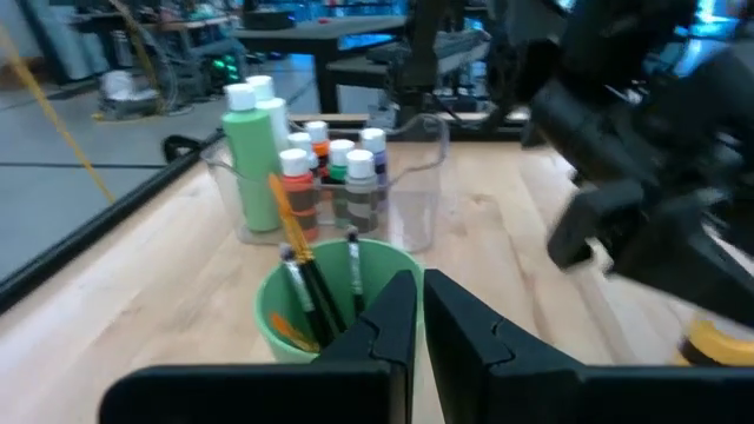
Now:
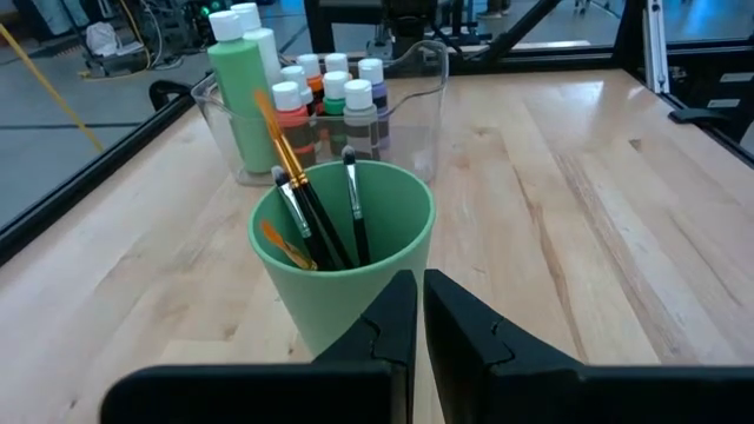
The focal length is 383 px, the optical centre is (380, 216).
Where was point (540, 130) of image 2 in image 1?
[533, 199]
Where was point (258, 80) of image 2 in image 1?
[267, 147]
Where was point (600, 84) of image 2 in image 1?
hidden
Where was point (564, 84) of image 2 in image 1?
[557, 154]
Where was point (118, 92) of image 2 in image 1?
[127, 135]
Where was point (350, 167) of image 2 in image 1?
[352, 246]
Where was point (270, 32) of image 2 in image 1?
[281, 102]
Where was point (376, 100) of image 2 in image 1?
[377, 168]
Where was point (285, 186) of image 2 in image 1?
[291, 263]
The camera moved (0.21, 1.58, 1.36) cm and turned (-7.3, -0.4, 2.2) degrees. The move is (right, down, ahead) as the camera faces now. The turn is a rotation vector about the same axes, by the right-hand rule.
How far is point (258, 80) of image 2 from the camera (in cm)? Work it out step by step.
In image 1: (267, 147)
Lens distortion: small
Corrected for the turn = (267, 147) rotated by (7.3, 0.4, -2.2) degrees = (263, 100)
Parallax in y = 100 − 80 = 20 px
Pixels from centre = 100 − 216 = -116 px
Depth = (focal length × move down − pixels from centre × move ahead) ÷ parallax = (383 × 1.58 − (-116) × 1.36) ÷ 20 = (605.14 − (-157.76)) ÷ 20 = 762.9 ÷ 20 = 38.1 cm
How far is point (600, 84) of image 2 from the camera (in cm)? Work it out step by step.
In image 1: hidden, so can't triangulate
Depth ≈ 59.1 cm
